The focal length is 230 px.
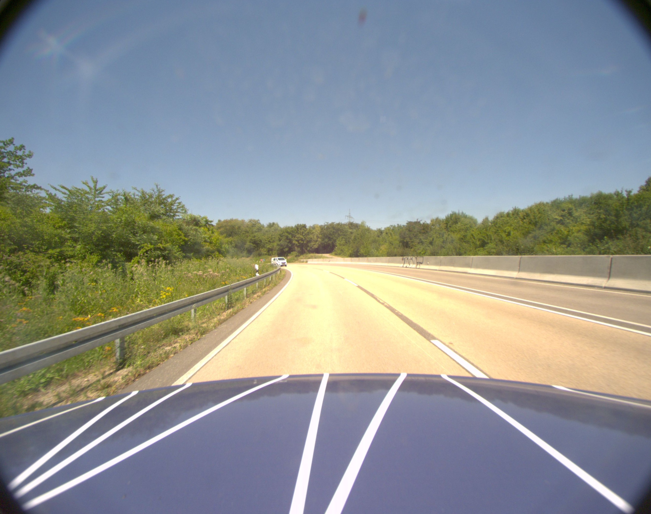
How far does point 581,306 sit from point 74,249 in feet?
67.8

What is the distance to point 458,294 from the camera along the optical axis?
870cm

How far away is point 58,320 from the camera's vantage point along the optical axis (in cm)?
466

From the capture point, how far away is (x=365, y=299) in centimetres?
870

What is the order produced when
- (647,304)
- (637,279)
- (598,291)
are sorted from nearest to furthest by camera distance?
(647,304) → (637,279) → (598,291)

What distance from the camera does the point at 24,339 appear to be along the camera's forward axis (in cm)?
379

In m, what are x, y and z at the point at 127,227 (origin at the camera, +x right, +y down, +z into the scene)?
(-12.10, -1.96, 13.88)

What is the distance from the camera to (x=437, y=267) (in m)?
18.8

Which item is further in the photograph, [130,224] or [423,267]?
[423,267]

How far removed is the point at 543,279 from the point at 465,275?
4.58 m

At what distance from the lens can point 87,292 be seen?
5626 millimetres

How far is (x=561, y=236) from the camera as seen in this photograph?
28787 millimetres

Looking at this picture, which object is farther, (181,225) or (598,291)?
(181,225)

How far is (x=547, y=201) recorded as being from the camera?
148 ft

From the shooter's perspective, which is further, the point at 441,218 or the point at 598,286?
the point at 441,218

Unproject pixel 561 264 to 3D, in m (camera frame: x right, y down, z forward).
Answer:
(9.81, 0.21, 9.54)

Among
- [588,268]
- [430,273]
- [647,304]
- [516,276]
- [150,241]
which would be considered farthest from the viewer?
[430,273]

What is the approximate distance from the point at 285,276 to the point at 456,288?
14303 mm

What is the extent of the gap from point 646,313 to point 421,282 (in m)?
7.65

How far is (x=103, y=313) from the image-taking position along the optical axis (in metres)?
5.94

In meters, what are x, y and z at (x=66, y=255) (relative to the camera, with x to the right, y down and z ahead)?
(-12.06, -0.21, 10.59)

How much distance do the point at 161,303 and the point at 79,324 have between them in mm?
1662

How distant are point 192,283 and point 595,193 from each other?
2392 inches
